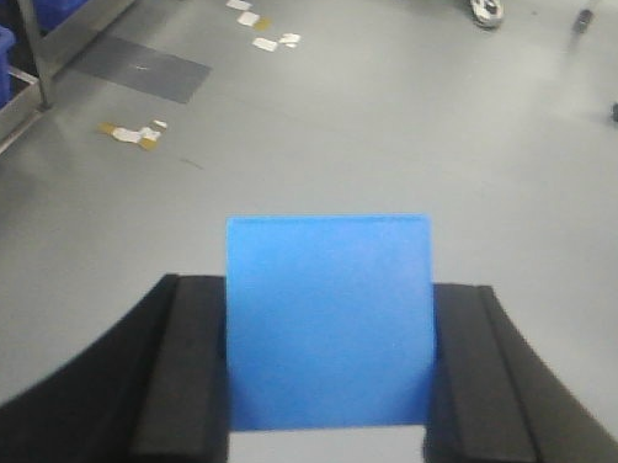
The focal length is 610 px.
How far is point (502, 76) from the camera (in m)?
1.855
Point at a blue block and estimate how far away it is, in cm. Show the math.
Position in the image: (330, 330)
Edge pixels: (328, 216), (333, 426)
Size in the image = sqrt((333 - 328)^2 + (426 - 216)^2) = 210 px
Actual size ≈ 3.7 cm
Depth = focal length * actual size / size in the image = 610 * 3.7 / 210 = 10.7 cm
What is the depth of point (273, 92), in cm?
164.5
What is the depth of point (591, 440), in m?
0.079
